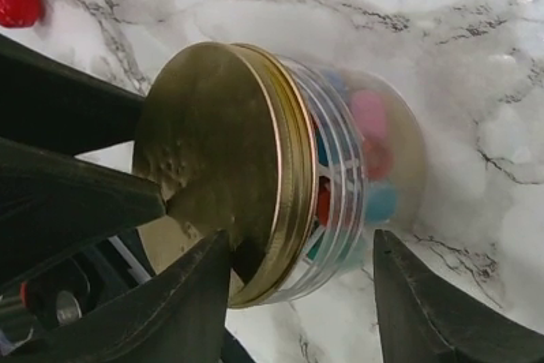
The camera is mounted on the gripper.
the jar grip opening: 0.10 m
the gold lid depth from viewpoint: 0.15 m
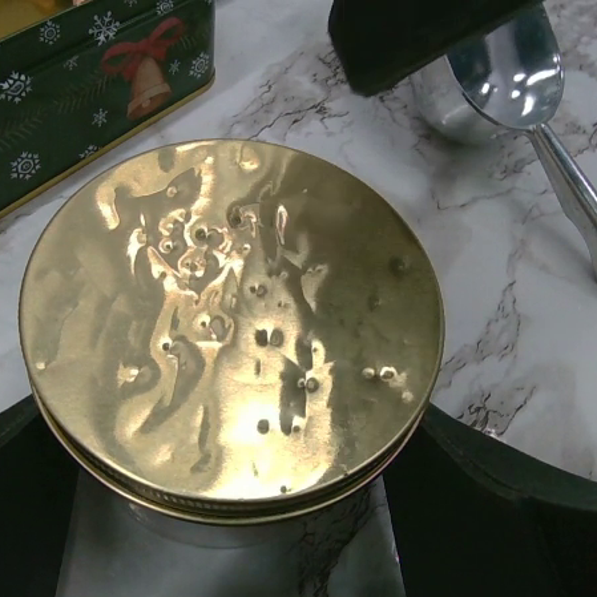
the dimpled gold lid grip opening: 0.08 m
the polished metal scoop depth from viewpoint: 0.20 m
